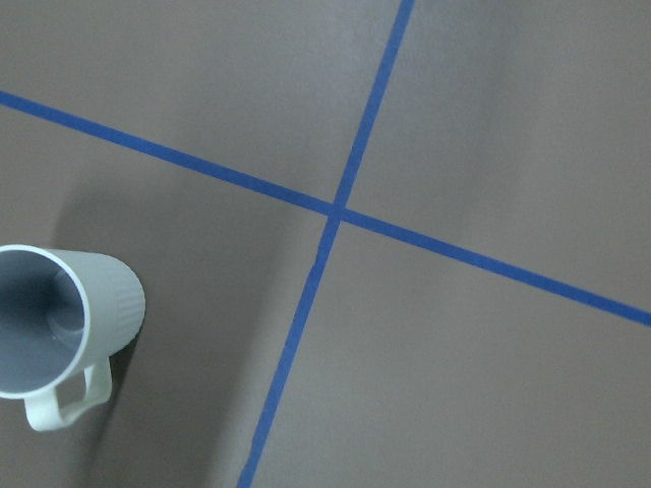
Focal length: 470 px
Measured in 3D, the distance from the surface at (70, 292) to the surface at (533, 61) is 392 mm.
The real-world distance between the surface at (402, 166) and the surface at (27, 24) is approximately 306 mm.
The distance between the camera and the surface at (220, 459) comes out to 347 mm.
